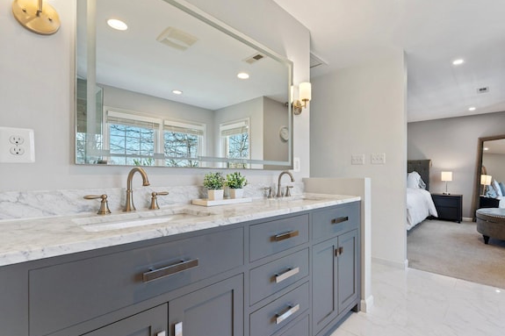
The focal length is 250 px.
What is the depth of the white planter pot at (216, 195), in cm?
146.7
